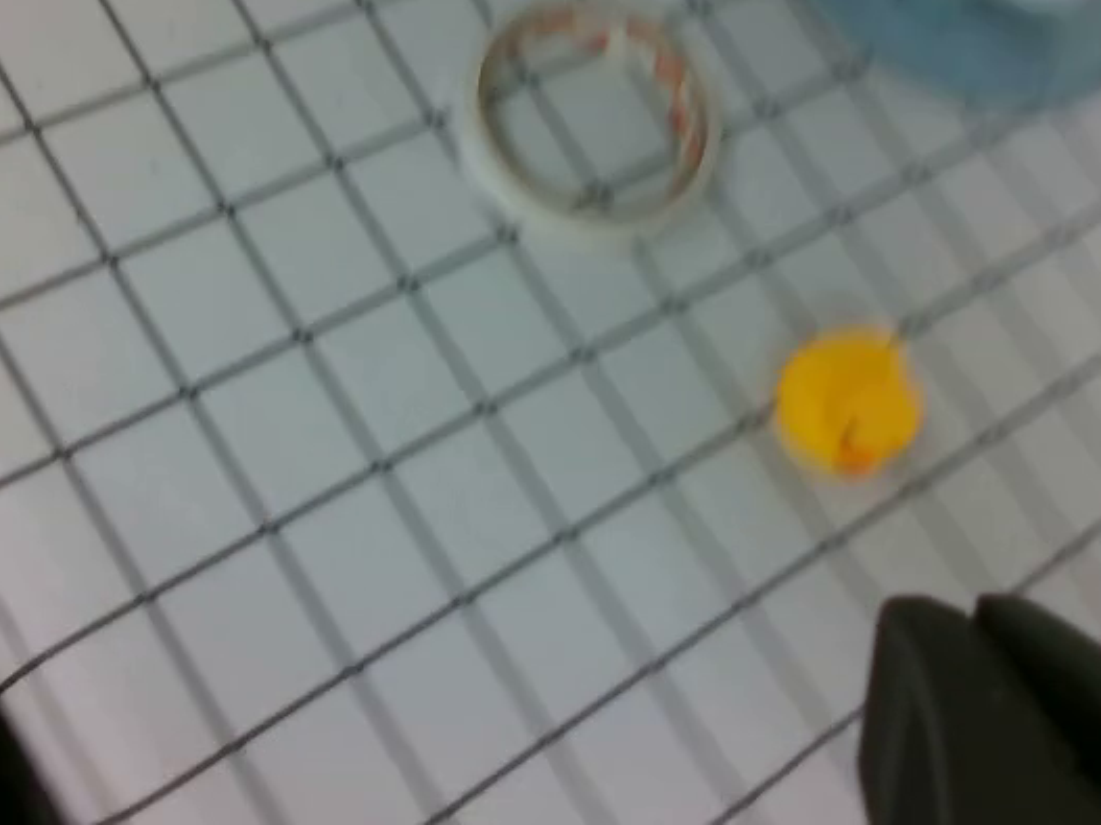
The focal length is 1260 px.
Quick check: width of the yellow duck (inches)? roughly 1.7 inches
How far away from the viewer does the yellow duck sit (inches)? roughly 15.6 inches
